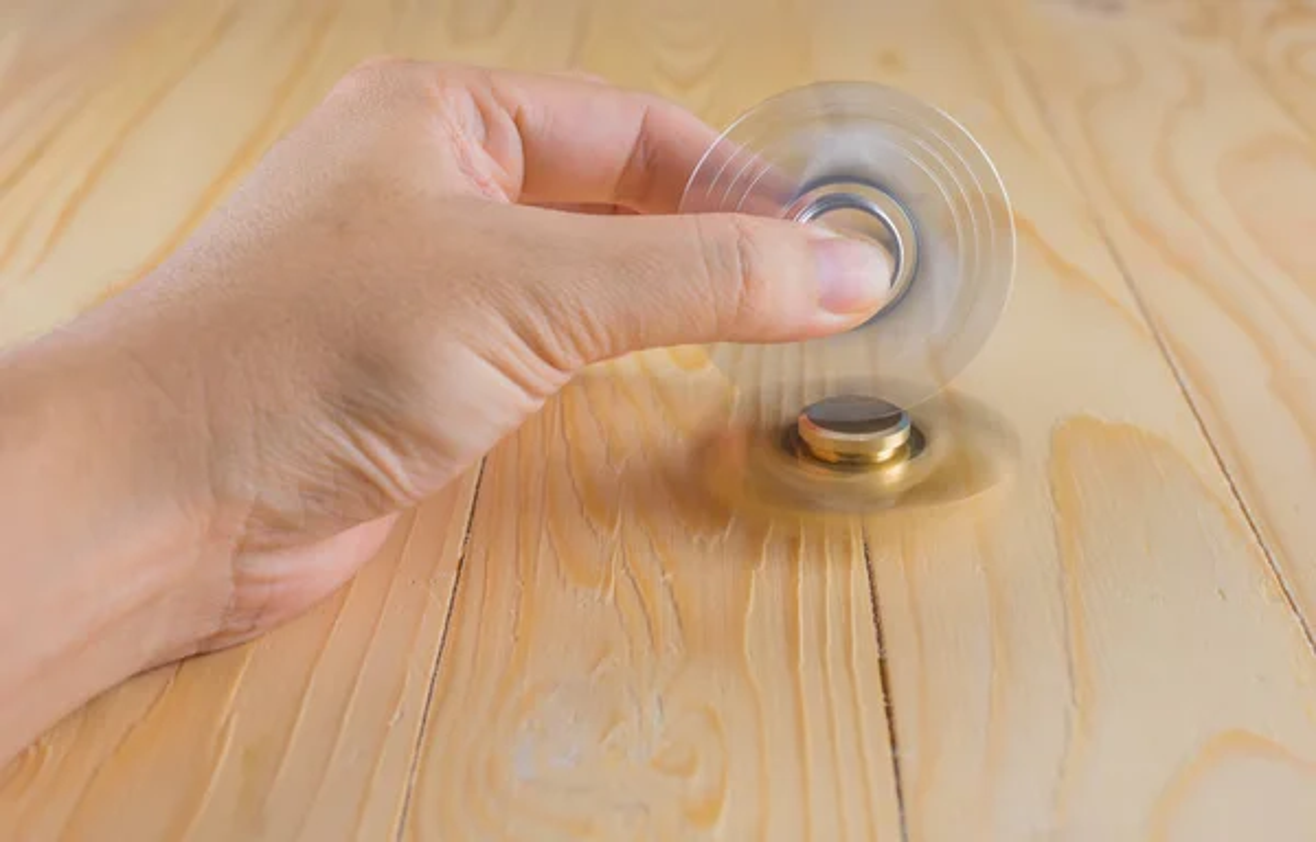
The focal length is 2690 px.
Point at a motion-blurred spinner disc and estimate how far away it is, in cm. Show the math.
Pixel: (889, 207)
Endpoints: (801, 88), (942, 387)
Size in the image = √((942 - 801)² + (387 - 88)²) = 331 px
True size ≈ 6.0 cm
Depth = focal length · true size / size in the image = 2690 · 6.0 / 331 = 48.8 cm
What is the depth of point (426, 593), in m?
0.467
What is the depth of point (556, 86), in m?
0.522
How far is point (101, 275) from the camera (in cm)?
60.3
